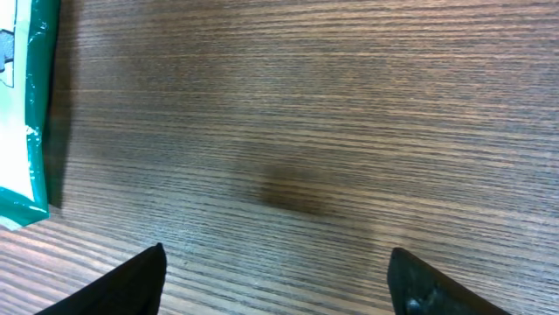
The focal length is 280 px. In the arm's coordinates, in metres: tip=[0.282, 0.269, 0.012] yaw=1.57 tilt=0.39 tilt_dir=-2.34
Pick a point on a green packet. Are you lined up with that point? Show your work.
Green packet: at (28, 16)
Where the gripper would land: (292, 233)
Offset right in the picture ≈ -0.115 m
Offset up in the picture ≈ 0.090 m
Picture right, in the arm's axes = (cos(yaw), sin(yaw)) = (cos(1.57), sin(1.57)) = (0.001, 1.000)
Picture up, in the arm's axes = (-sin(yaw), cos(yaw)) = (-1.000, 0.001)
Move = offset right · picture right + offset up · picture up = -0.115 · (0.001, 1.000) + 0.090 · (-1.000, 0.001) = (-0.090, -0.115) m
New position = tip + move = (0.282, 0.269) + (-0.090, -0.115) = (0.192, 0.154) m
Distance to move = √((-0.090)² + (-0.115)²) = 0.146 m
Lined up (within 0.02 m)? 0.146 ≥ 0.02, so no
